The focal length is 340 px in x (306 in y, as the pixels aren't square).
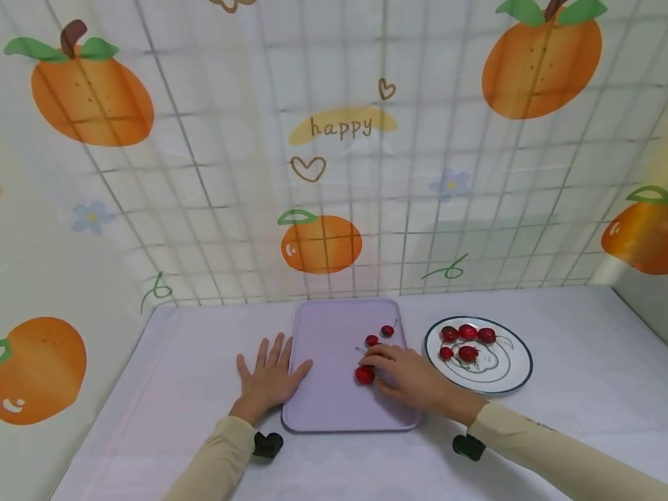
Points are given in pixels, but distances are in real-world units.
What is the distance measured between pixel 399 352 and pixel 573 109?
47.5 centimetres

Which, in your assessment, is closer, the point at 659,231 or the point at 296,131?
the point at 296,131

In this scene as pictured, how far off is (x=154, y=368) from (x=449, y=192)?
2.114 ft

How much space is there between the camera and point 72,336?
55.2 cm

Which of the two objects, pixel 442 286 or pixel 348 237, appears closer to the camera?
pixel 348 237

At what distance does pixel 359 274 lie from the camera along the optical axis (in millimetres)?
723

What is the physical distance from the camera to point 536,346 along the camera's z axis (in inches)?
23.92

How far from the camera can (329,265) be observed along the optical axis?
2.290 ft

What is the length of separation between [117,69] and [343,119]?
1.020 feet

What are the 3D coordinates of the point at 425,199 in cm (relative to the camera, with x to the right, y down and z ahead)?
(15.8, -9.7, 59.3)

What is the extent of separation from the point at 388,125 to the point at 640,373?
59.2 centimetres

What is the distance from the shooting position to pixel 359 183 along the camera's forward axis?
1.892 feet

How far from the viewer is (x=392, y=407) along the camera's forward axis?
0.522 meters

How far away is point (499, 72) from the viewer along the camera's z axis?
45.7 cm

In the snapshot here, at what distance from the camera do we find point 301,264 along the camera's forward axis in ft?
2.300

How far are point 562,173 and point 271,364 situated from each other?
61.4cm

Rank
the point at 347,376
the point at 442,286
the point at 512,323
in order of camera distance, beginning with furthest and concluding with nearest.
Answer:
the point at 442,286
the point at 512,323
the point at 347,376

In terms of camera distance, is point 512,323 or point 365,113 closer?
point 365,113

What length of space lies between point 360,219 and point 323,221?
0.067 metres

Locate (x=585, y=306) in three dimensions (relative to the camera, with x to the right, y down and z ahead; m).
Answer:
(0.516, 0.129, 0.700)

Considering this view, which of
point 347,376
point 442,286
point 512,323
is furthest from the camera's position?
point 442,286

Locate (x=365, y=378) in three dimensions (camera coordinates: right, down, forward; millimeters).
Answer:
(53, 239, 580)

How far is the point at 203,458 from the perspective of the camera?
410 mm
